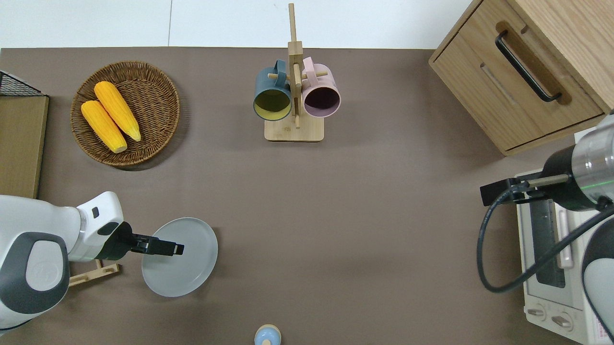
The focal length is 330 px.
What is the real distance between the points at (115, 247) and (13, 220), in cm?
16.4
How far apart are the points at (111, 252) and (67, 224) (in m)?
0.096
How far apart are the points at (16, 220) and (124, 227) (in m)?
0.172
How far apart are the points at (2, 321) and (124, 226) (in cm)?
21.6
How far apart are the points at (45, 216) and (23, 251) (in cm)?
6.6
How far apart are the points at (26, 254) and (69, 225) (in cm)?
8.6
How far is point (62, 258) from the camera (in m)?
0.473
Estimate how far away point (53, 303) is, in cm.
45.7
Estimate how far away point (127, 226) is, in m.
0.619
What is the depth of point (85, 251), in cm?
54.2
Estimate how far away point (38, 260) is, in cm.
44.7
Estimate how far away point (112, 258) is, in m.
0.605
